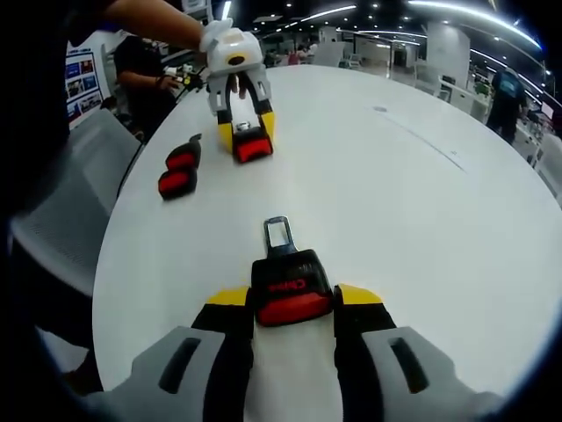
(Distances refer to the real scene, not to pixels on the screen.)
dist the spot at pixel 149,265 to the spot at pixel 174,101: 127.7 cm.
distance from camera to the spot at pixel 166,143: 40.4 cm.
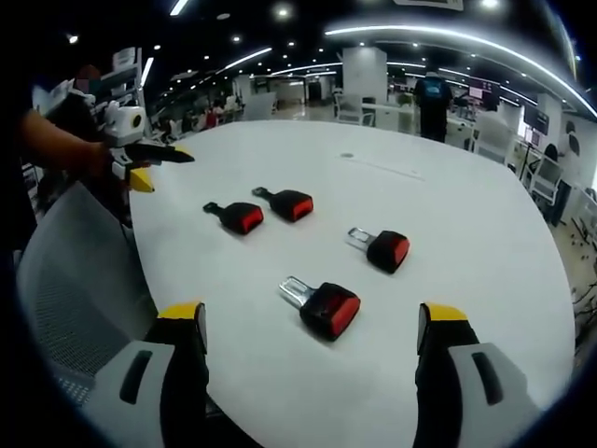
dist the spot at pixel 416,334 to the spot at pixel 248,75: 715.8 cm.
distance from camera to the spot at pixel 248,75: 498.8 cm.
